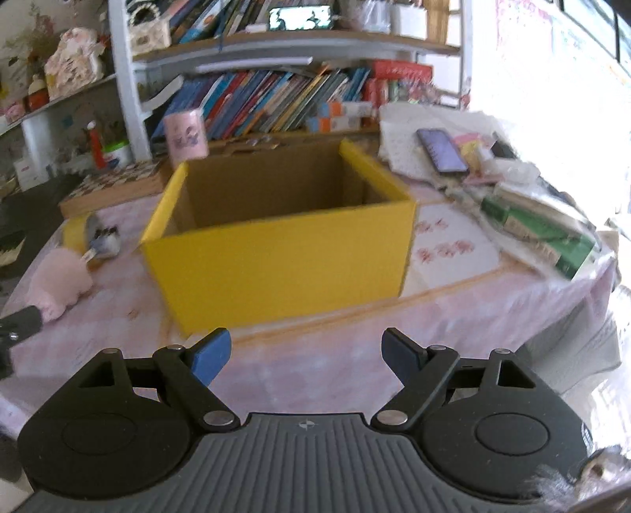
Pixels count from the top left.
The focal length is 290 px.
pixel <443, 240> observed depth: 40 centimeters
pixel <534, 135> depth from viewpoint: 103 centimeters
camera-to-pixel <364, 110> distance: 74 centimeters
pixel <533, 184> distance to camera: 51 centimeters
